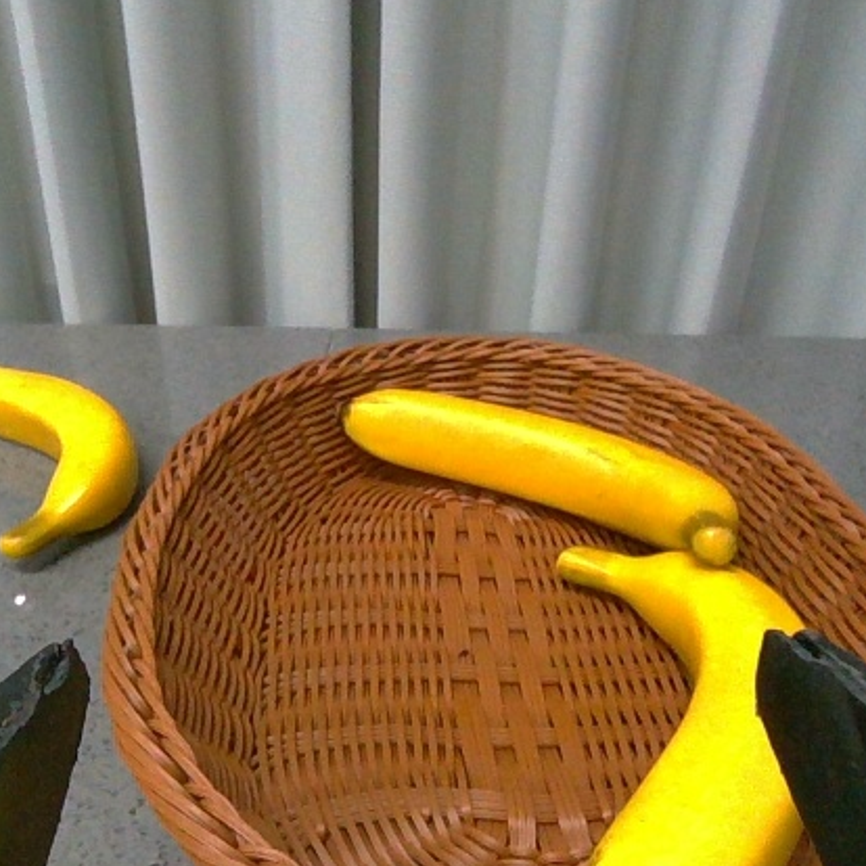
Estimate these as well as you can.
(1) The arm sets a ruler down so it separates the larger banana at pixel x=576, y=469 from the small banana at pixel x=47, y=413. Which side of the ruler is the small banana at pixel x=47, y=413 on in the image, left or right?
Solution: Left.
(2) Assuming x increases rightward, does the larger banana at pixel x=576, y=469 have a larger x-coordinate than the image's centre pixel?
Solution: Yes.
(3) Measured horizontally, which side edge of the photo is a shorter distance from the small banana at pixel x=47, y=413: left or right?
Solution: Left.
